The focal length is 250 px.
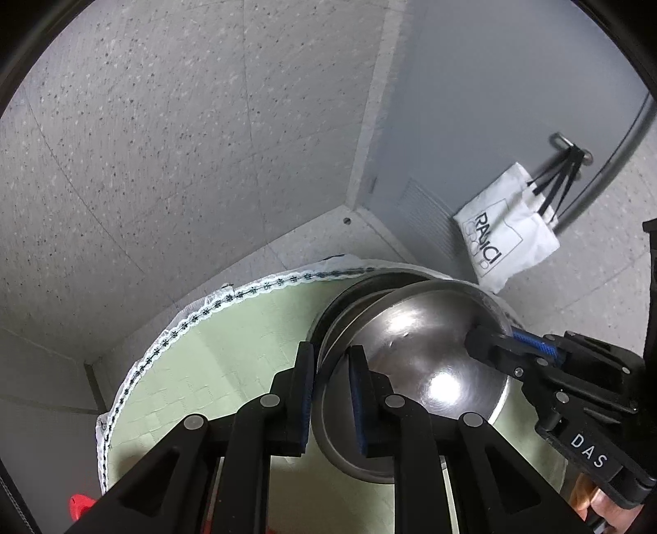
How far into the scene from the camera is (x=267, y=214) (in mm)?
1105

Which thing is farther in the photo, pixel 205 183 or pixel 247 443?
pixel 205 183

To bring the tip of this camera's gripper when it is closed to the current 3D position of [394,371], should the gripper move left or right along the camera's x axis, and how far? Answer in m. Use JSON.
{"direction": "right", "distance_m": 0.036}

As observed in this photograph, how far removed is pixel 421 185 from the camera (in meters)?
0.850

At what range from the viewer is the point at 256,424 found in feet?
0.203

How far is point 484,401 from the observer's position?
0.422 ft

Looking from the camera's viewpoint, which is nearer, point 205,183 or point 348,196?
point 205,183

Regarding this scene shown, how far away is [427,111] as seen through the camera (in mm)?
628

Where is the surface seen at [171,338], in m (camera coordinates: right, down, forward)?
(-0.150, 0.055, 0.205)

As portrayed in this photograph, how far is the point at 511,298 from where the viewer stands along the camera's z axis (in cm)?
69.5

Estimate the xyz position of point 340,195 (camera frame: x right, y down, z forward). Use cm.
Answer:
(5.8, -46.5, 133.6)

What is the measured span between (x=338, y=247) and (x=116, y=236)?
913 millimetres

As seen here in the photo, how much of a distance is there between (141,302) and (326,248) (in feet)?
2.935

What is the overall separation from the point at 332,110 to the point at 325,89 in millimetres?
116

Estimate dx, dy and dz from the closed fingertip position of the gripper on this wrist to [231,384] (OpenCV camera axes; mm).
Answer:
(-86, 57, 70)

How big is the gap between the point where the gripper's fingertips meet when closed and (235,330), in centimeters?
12.4

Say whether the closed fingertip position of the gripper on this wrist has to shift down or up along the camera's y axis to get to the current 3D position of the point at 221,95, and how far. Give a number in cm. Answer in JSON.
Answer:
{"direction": "up", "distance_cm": 55.3}

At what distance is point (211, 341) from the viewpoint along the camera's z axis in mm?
211

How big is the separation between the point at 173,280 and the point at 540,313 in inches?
56.05

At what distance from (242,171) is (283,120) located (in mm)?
236

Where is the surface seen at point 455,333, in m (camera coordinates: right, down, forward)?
(0.074, 0.031, 0.135)

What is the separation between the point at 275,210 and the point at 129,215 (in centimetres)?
65.9

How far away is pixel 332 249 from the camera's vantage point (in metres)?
1.136

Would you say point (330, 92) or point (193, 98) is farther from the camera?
point (330, 92)

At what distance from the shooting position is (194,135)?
578 mm

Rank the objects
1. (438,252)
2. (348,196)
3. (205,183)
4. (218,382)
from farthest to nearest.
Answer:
(348,196) > (438,252) > (205,183) > (218,382)

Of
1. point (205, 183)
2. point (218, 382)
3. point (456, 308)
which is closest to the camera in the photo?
point (456, 308)
